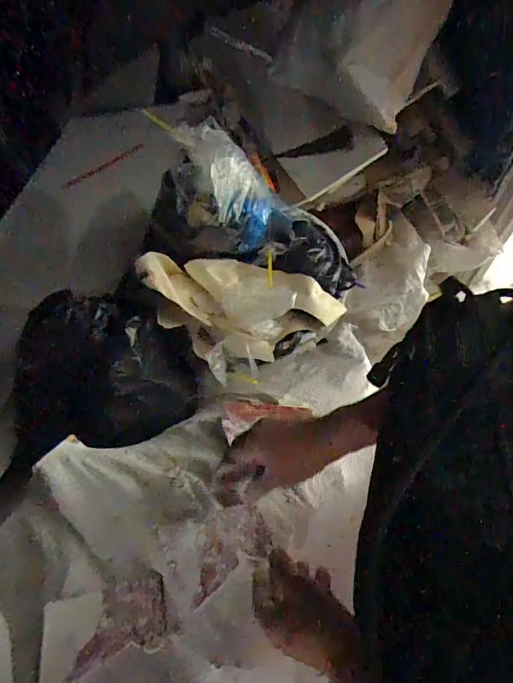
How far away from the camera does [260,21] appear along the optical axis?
0.830m

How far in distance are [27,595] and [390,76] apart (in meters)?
1.149

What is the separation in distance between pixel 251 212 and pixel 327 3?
0.353m

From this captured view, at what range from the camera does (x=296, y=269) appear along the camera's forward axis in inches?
33.34

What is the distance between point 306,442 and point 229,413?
0.175 meters

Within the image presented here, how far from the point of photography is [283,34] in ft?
2.821

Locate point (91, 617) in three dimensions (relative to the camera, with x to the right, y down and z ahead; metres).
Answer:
(-0.173, 0.289, 0.469)

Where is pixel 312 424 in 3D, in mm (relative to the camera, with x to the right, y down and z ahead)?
(61, 90, 489)

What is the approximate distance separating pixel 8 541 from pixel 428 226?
49.06 inches

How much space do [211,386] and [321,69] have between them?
0.715m

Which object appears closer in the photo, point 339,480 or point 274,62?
point 339,480

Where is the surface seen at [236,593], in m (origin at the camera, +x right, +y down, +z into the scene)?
(-0.022, 0.275, 0.490)

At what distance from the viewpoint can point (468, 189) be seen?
1.252 m

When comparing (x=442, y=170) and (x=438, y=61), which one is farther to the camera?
(x=442, y=170)

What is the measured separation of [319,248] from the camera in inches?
34.22

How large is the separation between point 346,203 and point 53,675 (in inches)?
42.37

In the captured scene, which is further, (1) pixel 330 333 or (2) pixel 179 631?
(1) pixel 330 333

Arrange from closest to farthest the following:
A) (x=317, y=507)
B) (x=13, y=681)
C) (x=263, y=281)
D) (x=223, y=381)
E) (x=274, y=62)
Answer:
1. (x=13, y=681)
2. (x=317, y=507)
3. (x=223, y=381)
4. (x=263, y=281)
5. (x=274, y=62)

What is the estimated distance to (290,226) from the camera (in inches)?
33.75

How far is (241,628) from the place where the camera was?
0.474m

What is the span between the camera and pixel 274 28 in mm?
869

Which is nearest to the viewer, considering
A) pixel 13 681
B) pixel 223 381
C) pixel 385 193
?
pixel 13 681

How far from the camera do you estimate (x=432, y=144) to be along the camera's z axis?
3.952 feet
